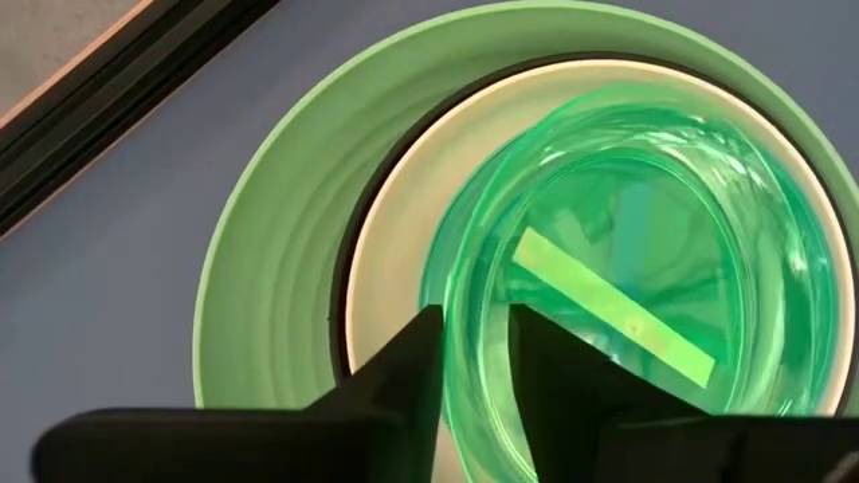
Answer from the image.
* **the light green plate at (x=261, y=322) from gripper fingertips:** 0.10 metres
